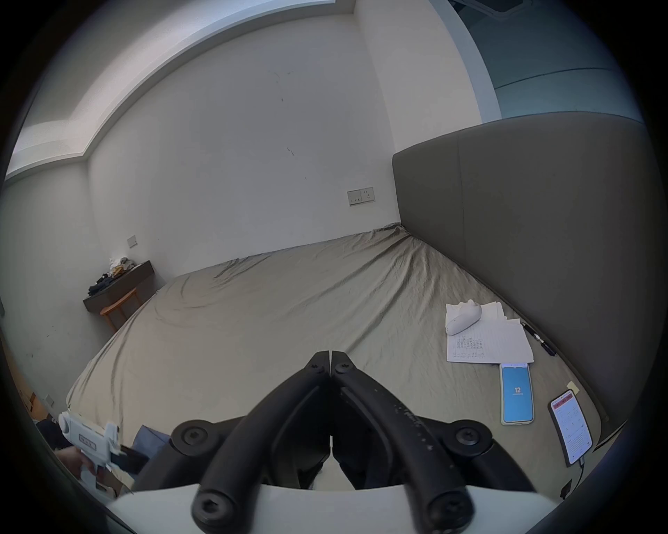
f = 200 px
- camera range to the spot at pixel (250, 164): 1147 mm
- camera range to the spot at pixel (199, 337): 595 mm
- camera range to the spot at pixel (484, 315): 421 mm
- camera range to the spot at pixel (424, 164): 732 mm
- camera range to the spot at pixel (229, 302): 806 mm
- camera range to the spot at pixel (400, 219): 1333 mm
